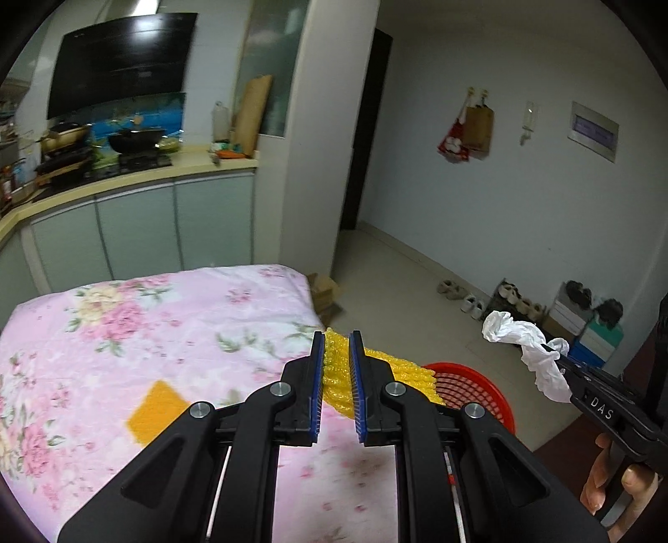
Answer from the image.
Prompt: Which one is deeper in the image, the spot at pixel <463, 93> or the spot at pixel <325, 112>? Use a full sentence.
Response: Of the pair the spot at pixel <325, 112> and the spot at pixel <463, 93>, the one farther out is the spot at pixel <463, 93>.

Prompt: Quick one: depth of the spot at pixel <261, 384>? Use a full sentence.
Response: The spot at pixel <261, 384> has a depth from the camera of 11.2 inches.

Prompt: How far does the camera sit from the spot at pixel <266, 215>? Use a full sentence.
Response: The spot at pixel <266, 215> appears at a camera distance of 43.3 inches.

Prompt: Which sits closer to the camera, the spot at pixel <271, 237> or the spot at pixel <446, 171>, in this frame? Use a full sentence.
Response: Of the spot at pixel <271, 237> and the spot at pixel <446, 171>, nearest the camera position is the spot at pixel <271, 237>.

